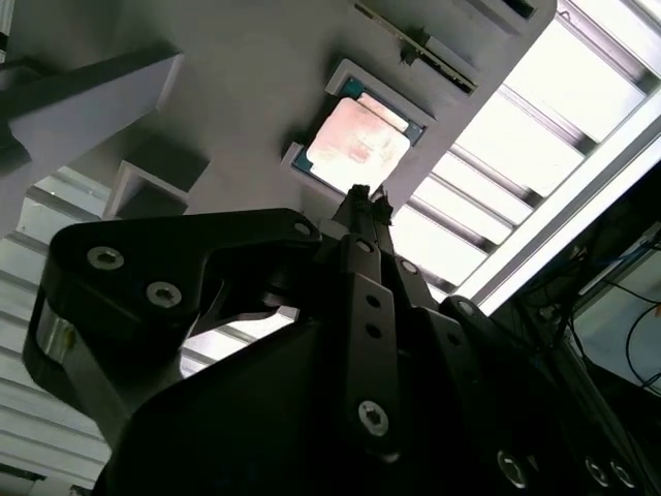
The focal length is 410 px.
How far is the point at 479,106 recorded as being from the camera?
212 mm

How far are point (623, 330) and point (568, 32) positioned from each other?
53.25 inches

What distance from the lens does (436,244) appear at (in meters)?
0.266

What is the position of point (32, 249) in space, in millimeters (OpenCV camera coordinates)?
(-200, 2, 274)

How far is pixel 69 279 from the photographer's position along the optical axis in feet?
0.225

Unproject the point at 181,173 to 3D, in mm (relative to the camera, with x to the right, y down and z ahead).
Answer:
(-76, -38, 210)

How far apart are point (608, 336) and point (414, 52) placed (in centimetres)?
140.6

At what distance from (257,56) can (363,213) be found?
0.107 meters

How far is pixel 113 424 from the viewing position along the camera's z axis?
0.065 m

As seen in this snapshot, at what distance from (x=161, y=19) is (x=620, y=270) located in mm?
1291

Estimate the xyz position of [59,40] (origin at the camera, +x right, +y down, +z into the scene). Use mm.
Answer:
(-133, -101, 200)

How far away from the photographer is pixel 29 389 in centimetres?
35.1

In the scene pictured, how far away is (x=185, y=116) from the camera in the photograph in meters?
0.218

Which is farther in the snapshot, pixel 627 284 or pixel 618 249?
pixel 627 284

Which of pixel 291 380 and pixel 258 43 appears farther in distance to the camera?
pixel 258 43

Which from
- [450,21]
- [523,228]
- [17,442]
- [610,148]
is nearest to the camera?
[450,21]

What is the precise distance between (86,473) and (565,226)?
0.501 metres

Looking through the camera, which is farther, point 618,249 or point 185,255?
point 618,249

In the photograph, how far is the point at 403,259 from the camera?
0.132 meters

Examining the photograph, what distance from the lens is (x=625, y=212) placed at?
3.634ft

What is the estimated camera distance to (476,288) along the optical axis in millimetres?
284

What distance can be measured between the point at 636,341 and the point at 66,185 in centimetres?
155.4

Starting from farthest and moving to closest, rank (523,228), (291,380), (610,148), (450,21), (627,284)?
(627,284) > (523,228) > (610,148) > (450,21) > (291,380)
